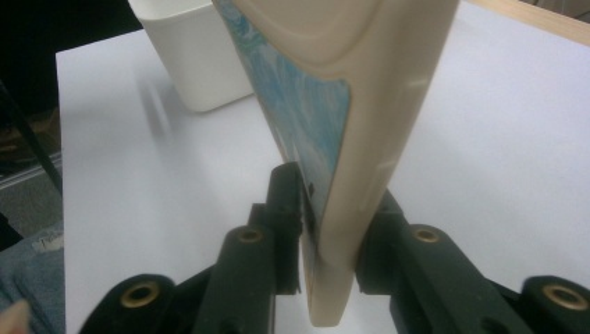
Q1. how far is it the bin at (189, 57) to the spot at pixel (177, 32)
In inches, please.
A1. Estimated: 0.9 inches.

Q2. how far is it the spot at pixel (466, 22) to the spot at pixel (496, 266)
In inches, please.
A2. Estimated: 12.0 inches.

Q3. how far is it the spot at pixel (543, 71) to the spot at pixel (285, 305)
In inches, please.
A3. Estimated: 12.6 inches.

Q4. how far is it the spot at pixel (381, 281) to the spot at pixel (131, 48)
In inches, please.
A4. Estimated: 17.0 inches.

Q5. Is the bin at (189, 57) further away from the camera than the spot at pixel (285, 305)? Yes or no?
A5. yes

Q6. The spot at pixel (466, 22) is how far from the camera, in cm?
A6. It's 35.6 centimetres away.

